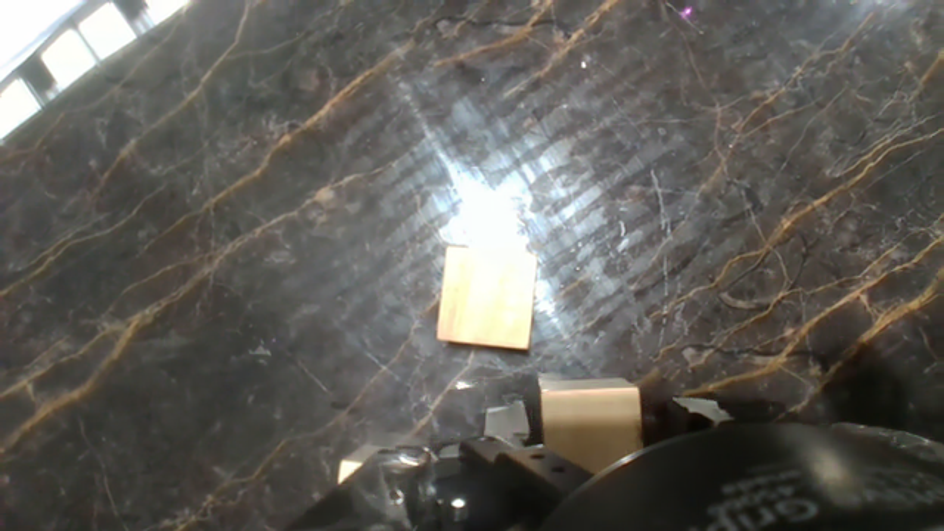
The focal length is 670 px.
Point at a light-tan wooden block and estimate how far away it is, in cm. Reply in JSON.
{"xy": [487, 303], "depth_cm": 20.8}
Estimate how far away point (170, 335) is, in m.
0.242
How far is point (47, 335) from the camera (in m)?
0.244
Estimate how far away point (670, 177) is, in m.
0.237
